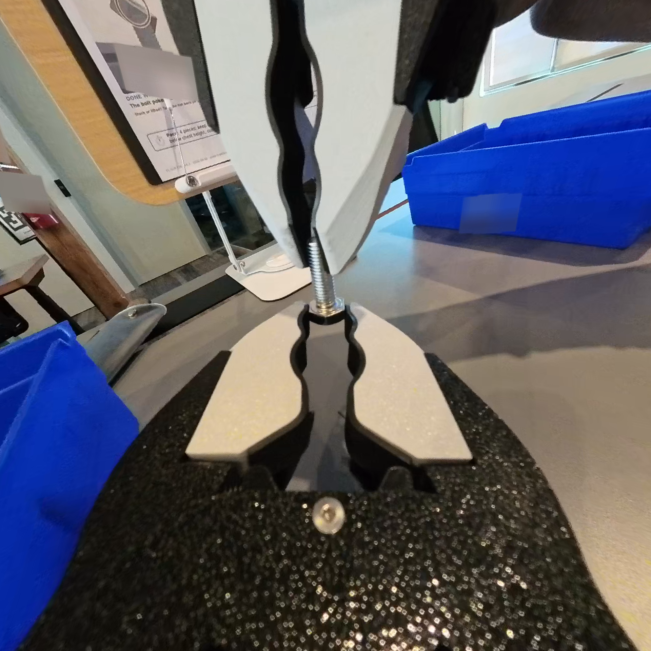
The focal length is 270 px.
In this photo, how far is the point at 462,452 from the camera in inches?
2.52

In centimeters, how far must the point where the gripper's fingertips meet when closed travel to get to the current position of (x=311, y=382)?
10.7

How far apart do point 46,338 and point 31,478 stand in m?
0.133

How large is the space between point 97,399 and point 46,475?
8.6cm

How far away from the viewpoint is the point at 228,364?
8.9cm

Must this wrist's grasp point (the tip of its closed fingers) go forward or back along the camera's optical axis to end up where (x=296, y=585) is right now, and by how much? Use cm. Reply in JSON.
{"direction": "back", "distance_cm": 10.2}

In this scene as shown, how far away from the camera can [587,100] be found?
1.030 metres

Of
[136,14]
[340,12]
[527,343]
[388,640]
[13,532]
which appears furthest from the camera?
[136,14]

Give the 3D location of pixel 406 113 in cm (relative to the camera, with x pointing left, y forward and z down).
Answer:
(-2.2, 7.5, -5.9)

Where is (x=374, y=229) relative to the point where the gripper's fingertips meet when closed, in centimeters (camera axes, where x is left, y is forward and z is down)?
(-8.9, 35.3, -16.6)

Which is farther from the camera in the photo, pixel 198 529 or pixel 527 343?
pixel 527 343

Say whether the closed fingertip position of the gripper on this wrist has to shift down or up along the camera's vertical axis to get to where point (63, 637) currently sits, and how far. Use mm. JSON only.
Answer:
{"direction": "down", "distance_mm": 54}

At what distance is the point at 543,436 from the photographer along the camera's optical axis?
0.153 meters

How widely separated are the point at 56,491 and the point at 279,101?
0.584 ft

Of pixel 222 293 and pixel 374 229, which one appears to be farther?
pixel 374 229

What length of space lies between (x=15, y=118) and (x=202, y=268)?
1.872 metres

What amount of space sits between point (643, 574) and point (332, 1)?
0.714ft

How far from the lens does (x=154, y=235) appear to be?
3.275 metres

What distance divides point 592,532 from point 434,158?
391 millimetres

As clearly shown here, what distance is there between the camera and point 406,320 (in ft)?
0.870

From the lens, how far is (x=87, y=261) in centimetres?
191.6

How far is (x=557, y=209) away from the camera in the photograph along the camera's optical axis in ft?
0.939

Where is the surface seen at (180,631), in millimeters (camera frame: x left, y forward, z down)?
(20, 38, 42)

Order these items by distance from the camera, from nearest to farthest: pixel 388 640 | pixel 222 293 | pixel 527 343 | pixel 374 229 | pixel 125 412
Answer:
1. pixel 388 640
2. pixel 527 343
3. pixel 125 412
4. pixel 222 293
5. pixel 374 229

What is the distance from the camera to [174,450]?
0.210 feet

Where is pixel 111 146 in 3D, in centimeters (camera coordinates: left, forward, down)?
(22.8, 29.0, -18.9)
